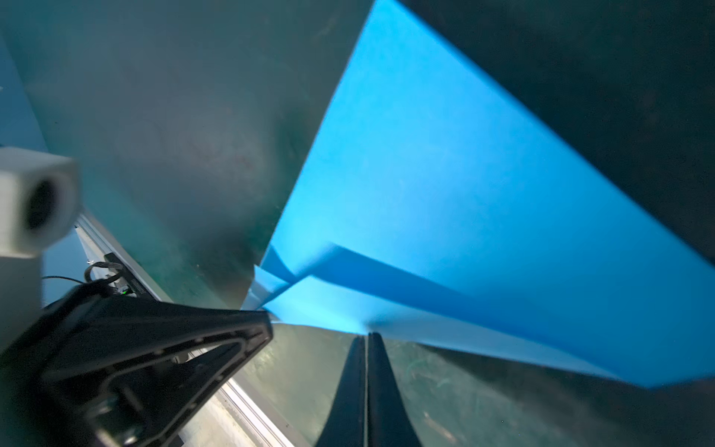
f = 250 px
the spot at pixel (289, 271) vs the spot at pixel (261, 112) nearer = the spot at pixel (261, 112)
